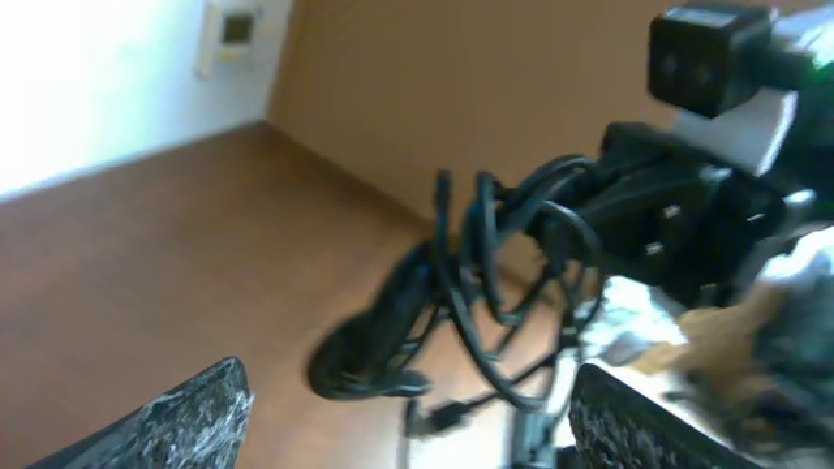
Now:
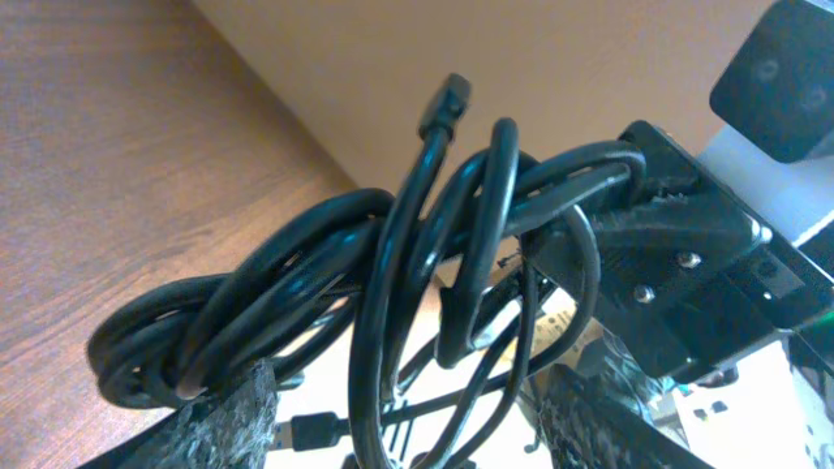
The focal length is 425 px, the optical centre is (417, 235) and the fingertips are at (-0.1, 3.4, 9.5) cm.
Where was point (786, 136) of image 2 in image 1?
[703, 101]
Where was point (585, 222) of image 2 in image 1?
[563, 210]
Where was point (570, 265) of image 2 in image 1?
[574, 243]
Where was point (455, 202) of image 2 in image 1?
[467, 233]
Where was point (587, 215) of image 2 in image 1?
[567, 206]
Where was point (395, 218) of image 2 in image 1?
[439, 254]
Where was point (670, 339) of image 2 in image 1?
[690, 275]
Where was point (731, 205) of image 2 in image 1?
[691, 161]
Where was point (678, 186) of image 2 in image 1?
[644, 162]
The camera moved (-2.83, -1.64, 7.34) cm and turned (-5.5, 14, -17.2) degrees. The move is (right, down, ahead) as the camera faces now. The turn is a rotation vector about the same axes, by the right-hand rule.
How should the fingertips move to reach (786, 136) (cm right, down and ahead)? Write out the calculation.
Match in image 1: (703, 101)
Lens distortion: small
With the camera's turn undone = (703, 101) rotated by (5.5, -14, 17.2) degrees = (605, 144)
Disparity in x = 605 - 786 = -181 px
Pixels from centre = 605 - 417 = 188 px
Depth = (focal length · move right - pixels from centre · move ahead) / disparity = (425 · (-2.83) - 188 · 7.34) / (-181) = (-1202.75 - 1379.92) / (-181) = -2582.67 / (-181) = 14.3 cm
Right of the camera ≈ 12.6 cm
Down from the camera ≈ -3.4 cm
Offset = (right, down, depth) - fingertips = (12.6, -3.4, 14.3) - (-0.1, 3.4, 9.5) = (12.7, -6.8, 4.8) cm
Between the fingers? no
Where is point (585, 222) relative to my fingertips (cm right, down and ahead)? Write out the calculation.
Match in image 1: (563, 210)
Lens distortion: small
With the camera's turn undone = (563, 210) rotated by (5.5, -14, 17.2) degrees = (462, 199)
Disparity in x = 462 - 585 = -123 px
Pixels from centre = 462 - 417 = 45 px
Depth = (focal length · move right - pixels from centre · move ahead) / disparity = (425 · (-2.83) - 45 · 7.34) / (-123) = (-1202.75 - 330.3) / (-123) = -1533.05 / (-123) = 12.5 cm
Right of the camera = (x - centre x) · depth / focal length = (585 - 417) · 12.5 / 425 = 4.9 cm
Down from the camera = (y - centre y) · depth / focal length = (222 - 235) · 12.5 / 425 = -0.4 cm
Offset = (right, down, depth) - fingertips = (4.9, -0.4, 12.5) - (-0.1, 3.4, 9.5) = (5.0, -3.8, 3.0) cm
Between the fingers? no
